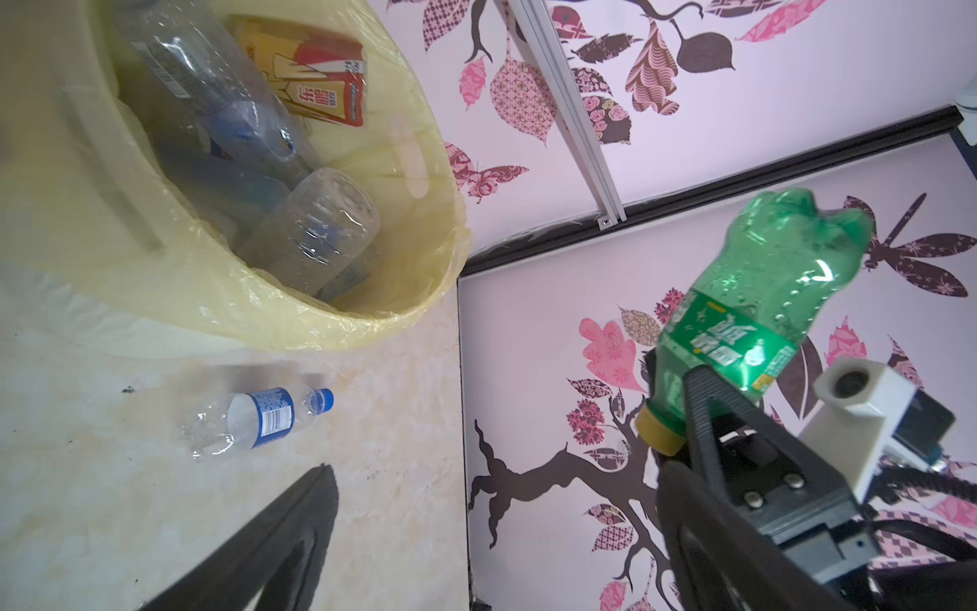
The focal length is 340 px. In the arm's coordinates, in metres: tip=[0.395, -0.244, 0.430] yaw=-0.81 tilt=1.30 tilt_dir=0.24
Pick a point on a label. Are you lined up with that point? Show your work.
Label: pixel (273, 401)
Spot straight below the gripper: (28, 505)
Offset right in the picture: about 0.129 m
Offset up in the picture: about 0.092 m
Picture right, in the arm's axes = (cos(yaw), sin(yaw)) = (cos(-0.81), sin(-0.81)) = (0.689, -0.724)
Picture up, in the arm's axes = (-sin(yaw), cos(yaw)) = (0.724, 0.689)
Move = offset right * picture right + offset up * picture up = 0.129 * (0.689, -0.724) + 0.092 * (0.724, 0.689) = (0.155, -0.030) m
Goal = tip + move = (0.395, -0.244) + (0.155, -0.030) = (0.550, -0.274) m
Distance to move = sqrt(0.155^2 + (-0.030)^2) = 0.158 m
Lined up (within 0.02 m)? 0.158 >= 0.02, so no
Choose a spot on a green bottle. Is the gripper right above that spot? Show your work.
Green bottle: pixel (775, 283)
Spot straight below the gripper: (28, 505)
Offset right in the picture: about 0.131 m
Offset up in the picture: about 0.096 m
Picture right, in the arm's axes = (cos(yaw), sin(yaw)) = (cos(-0.81), sin(-0.81)) = (0.689, -0.724)
Picture up, in the arm's axes = (-sin(yaw), cos(yaw)) = (0.724, 0.689)
Move = offset right * picture right + offset up * picture up = 0.131 * (0.689, -0.724) + 0.096 * (0.724, 0.689) = (0.160, -0.029) m
Goal = tip + move = (0.395, -0.244) + (0.160, -0.029) = (0.555, -0.273) m
Distance to move = sqrt(0.160^2 + (-0.029)^2) = 0.163 m
Lined up (within 0.02 m)? 0.163 >= 0.02, so no
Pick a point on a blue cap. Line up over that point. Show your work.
Blue cap: pixel (323, 399)
Spot straight below the gripper: (28, 505)
Offset right in the picture: about 0.203 m
Offset up in the picture: about 0.112 m
Picture right, in the arm's axes = (cos(yaw), sin(yaw)) = (cos(-0.81), sin(-0.81)) = (0.689, -0.724)
Picture up, in the arm's axes = (-sin(yaw), cos(yaw)) = (0.724, 0.689)
Move = offset right * picture right + offset up * picture up = 0.203 * (0.689, -0.724) + 0.112 * (0.724, 0.689) = (0.221, -0.070) m
Goal = tip + move = (0.395, -0.244) + (0.221, -0.070) = (0.616, -0.314) m
Distance to move = sqrt(0.221^2 + (-0.070)^2) = 0.232 m
Lined up already (within 0.02 m)? 0.232 >= 0.02, so no
